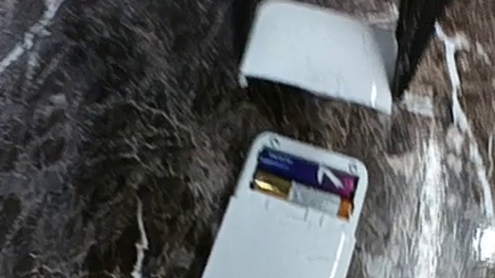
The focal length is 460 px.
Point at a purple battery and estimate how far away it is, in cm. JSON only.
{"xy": [289, 166], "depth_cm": 19.3}
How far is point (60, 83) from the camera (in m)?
0.226
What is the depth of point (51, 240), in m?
0.197
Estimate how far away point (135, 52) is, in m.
0.231
